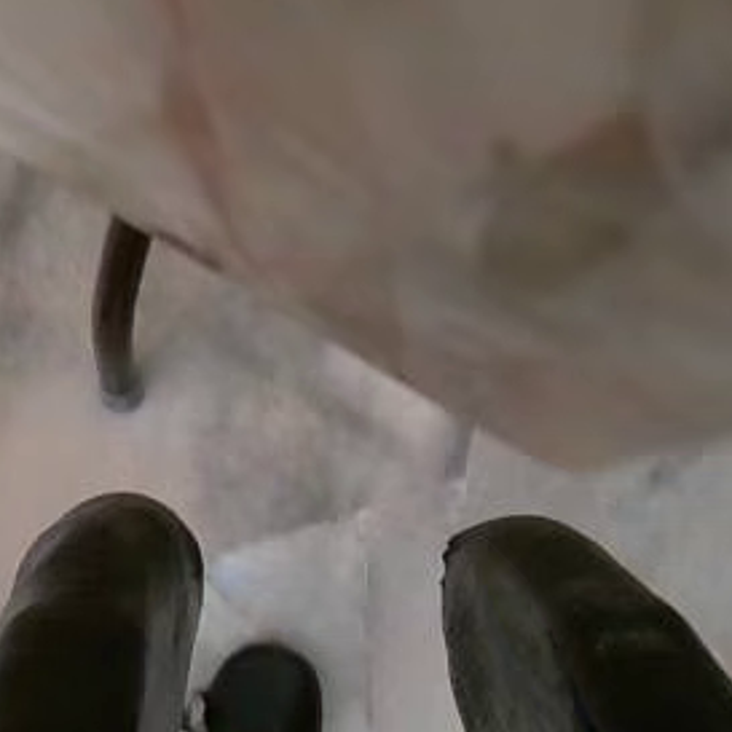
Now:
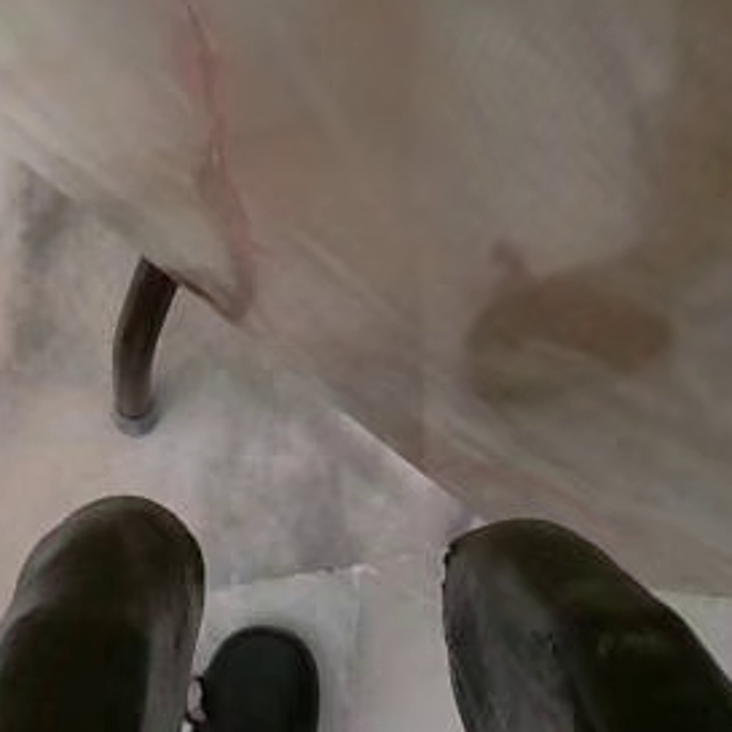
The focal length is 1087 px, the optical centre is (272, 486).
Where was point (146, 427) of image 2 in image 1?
[133, 402]
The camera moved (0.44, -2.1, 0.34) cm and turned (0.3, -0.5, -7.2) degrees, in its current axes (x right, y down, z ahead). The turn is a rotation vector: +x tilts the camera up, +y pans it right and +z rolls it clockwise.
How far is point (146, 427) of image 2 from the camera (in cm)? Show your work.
In image 1: (133, 402)
Lens distortion: small
With the camera's turn undone = (133, 402) rotated by (-0.3, 0.5, 7.2) degrees = (154, 392)
Parallax in y = 392 - 427 = -35 px
Pixels from centre = 392 - 486 = -94 px
Depth = (focal length * move down - pixels from centre * move ahead) / parallax = (1087 * (-2.1) - (-94) * 0.34) / (-35) = (-2282.7 - (-31.96)) / (-35) = -2250.74 / (-35) = 64.3 cm
